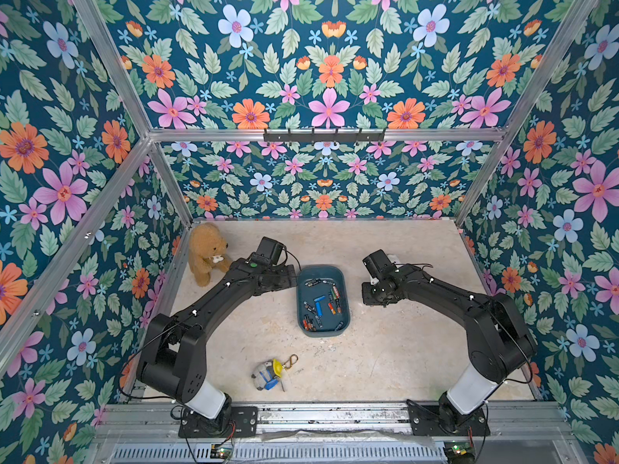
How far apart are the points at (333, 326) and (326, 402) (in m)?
0.217
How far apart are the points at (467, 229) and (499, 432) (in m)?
0.759
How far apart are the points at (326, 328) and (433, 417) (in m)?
0.371
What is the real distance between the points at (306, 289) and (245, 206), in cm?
46.3
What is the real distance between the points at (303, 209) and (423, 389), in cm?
79.1
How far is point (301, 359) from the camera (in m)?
0.864
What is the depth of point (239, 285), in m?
0.576
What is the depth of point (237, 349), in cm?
88.4
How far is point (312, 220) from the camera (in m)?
1.260
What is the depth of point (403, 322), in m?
0.936
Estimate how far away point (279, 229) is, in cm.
120.7
